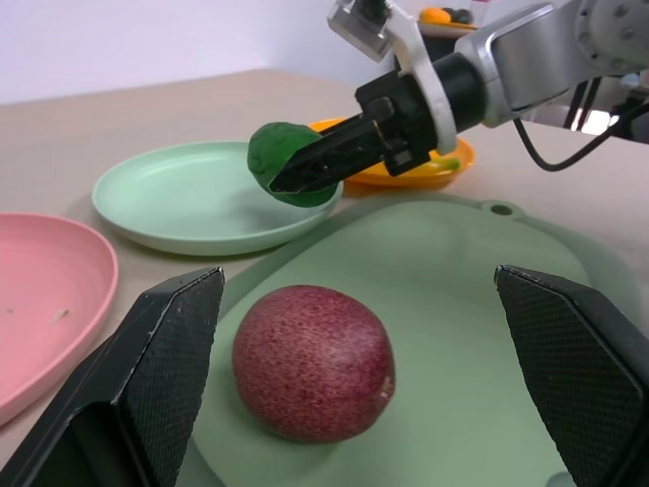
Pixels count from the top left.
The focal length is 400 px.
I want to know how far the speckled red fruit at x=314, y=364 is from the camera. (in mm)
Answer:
approximately 134 millimetres
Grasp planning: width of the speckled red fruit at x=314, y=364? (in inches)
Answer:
approximately 2.3 inches
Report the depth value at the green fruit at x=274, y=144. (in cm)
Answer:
approximately 27.2 centimetres
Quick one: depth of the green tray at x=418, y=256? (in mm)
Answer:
approximately 280 millimetres
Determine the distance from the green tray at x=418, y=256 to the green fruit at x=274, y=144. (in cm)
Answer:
approximately 12.5 centimetres
